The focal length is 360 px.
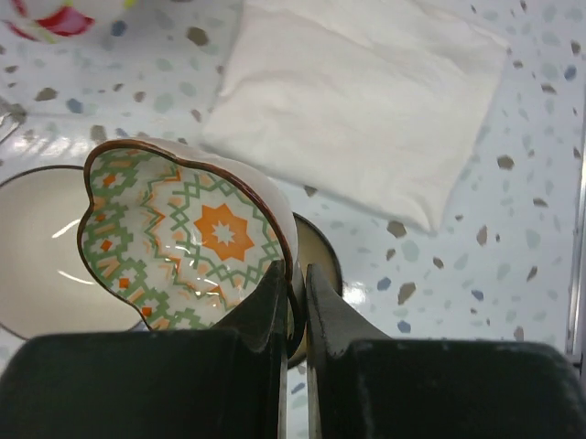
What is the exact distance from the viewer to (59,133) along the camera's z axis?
0.326 m

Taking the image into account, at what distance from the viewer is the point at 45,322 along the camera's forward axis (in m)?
0.223

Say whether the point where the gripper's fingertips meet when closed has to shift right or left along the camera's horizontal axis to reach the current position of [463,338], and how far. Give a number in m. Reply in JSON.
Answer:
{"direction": "right", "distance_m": 0.017}

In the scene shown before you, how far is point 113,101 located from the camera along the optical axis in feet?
1.082

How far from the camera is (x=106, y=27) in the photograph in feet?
1.067

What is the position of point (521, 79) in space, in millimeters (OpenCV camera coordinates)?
(230, -152, 370)

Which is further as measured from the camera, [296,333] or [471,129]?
[471,129]

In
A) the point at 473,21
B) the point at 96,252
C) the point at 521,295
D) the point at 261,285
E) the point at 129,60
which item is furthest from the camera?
the point at 521,295

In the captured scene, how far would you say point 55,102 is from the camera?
32.4 centimetres

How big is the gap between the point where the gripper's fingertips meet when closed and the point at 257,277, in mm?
26

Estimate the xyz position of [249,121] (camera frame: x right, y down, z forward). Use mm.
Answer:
(-44, -91, 315)

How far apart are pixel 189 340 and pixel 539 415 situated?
0.031 meters

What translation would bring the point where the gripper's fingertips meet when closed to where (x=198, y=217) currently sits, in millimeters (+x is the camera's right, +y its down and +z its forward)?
(-45, -21, 14)

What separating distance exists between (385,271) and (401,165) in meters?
0.107

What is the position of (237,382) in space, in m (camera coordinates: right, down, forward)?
(-0.008, 0.019, 0.043)

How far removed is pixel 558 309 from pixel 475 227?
138 mm

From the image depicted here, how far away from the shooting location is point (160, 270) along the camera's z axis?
0.549ft

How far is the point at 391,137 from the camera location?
339mm

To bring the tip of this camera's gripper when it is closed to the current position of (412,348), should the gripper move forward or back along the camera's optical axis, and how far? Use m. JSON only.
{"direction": "back", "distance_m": 0.116}

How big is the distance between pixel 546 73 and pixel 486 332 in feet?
0.921

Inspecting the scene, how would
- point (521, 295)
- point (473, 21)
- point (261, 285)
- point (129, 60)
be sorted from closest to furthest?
1. point (261, 285)
2. point (129, 60)
3. point (473, 21)
4. point (521, 295)

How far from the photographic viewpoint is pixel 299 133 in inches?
12.74

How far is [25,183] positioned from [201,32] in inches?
8.34

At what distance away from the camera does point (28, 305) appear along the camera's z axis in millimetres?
220

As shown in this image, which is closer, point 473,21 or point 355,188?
point 355,188

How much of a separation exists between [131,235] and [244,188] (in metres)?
0.076
